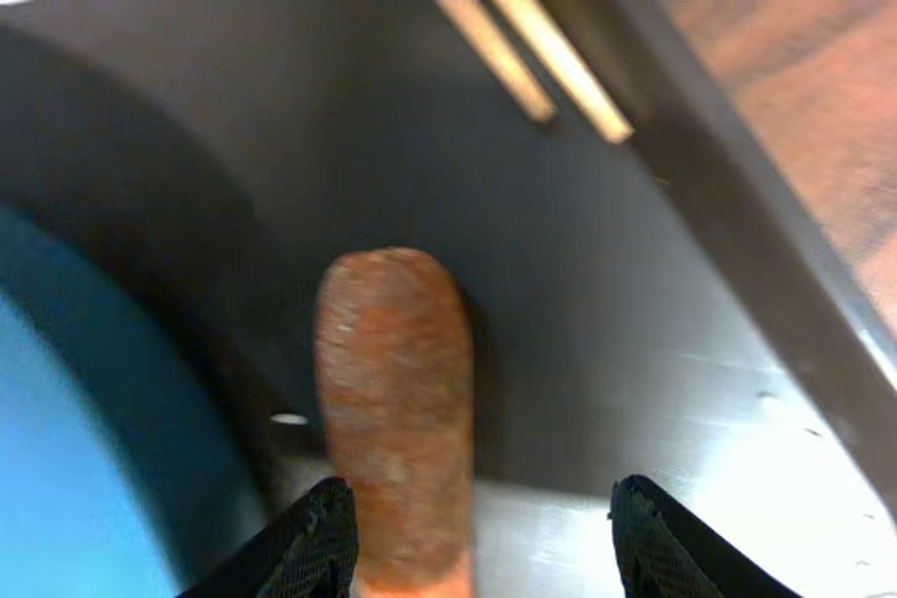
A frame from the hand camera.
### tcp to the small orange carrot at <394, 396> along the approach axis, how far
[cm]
0.6 cm more.

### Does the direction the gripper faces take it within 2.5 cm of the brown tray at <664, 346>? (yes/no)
no

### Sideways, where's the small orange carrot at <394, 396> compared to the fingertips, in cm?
It's 1.3 cm left.

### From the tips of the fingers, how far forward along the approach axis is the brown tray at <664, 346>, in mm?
That'd be 24 mm.

